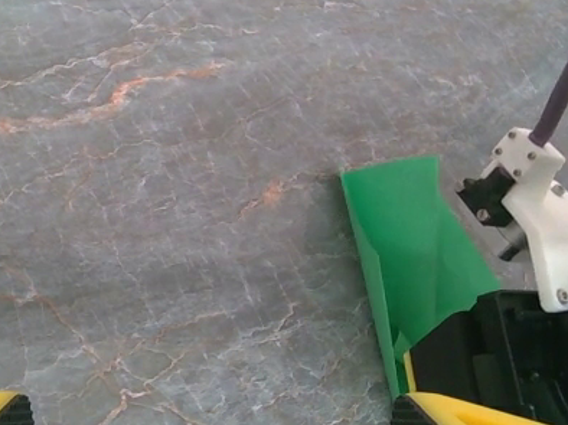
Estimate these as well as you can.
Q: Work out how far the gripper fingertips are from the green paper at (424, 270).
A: 281 millimetres
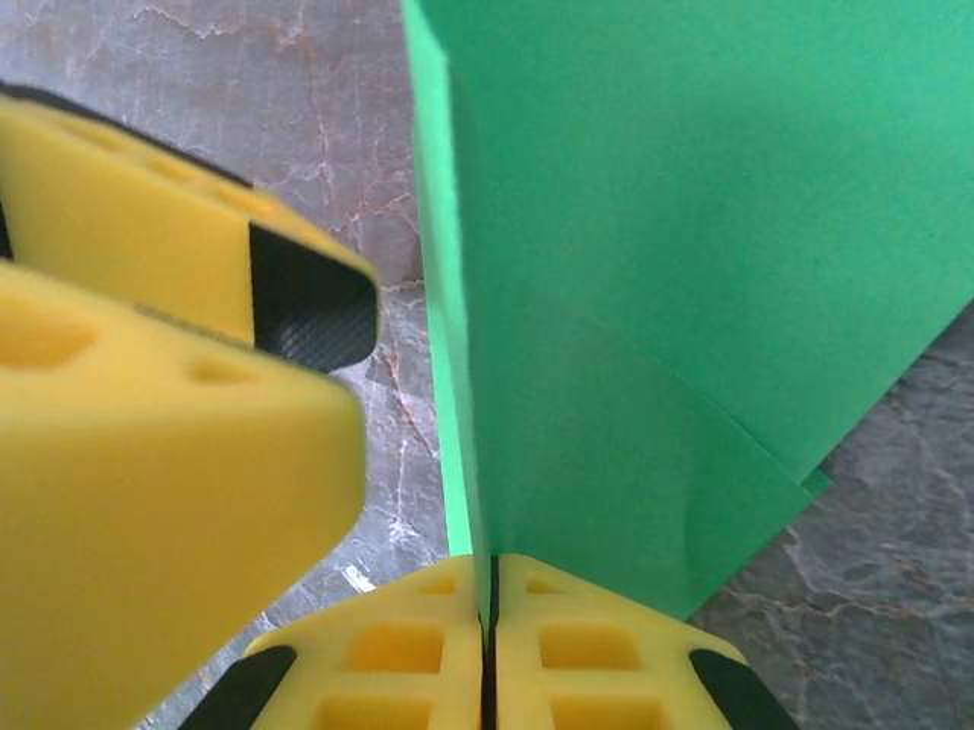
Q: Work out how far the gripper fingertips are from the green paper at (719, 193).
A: 66 millimetres
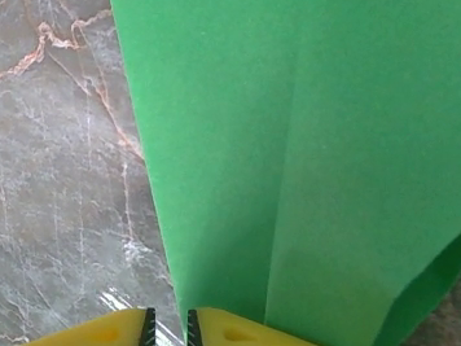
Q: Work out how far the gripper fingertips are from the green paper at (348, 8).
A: 63 millimetres
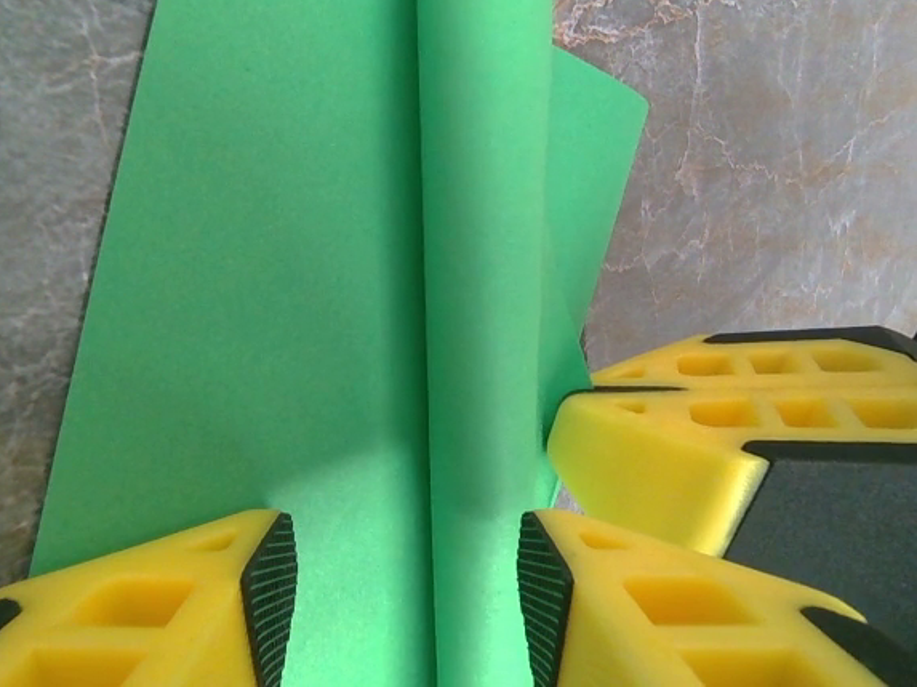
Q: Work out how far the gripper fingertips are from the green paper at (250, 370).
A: 34 millimetres
